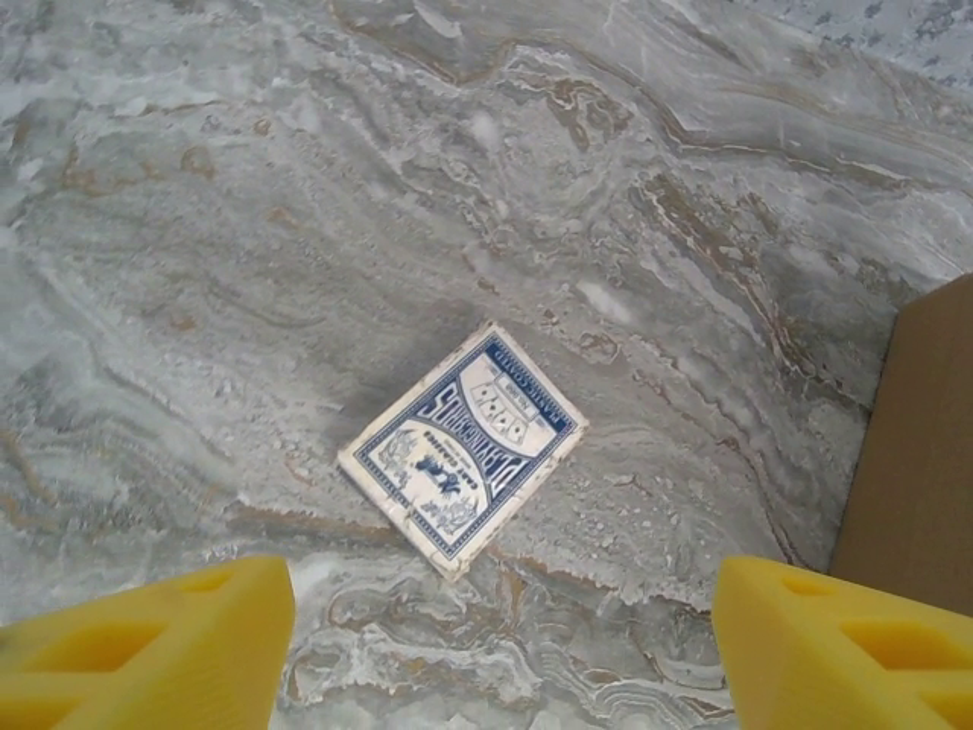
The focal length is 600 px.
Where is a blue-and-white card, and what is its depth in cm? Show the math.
Location: (467, 444)
Edge pixels: (393, 520), (544, 377)
Span in the image = sqrt((544 - 393)^2 + (520 - 377)^2) = 208 px
Actual span ≈ 8.8 cm
Distance from the camera = focal length * actual span / span in the image = 600 * 8.8 / 208 = 25.4 cm
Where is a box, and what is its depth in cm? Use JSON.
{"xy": [906, 528], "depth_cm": 26.8}
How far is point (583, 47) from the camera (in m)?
0.357
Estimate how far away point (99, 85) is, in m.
0.254
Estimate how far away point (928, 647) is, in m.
0.068
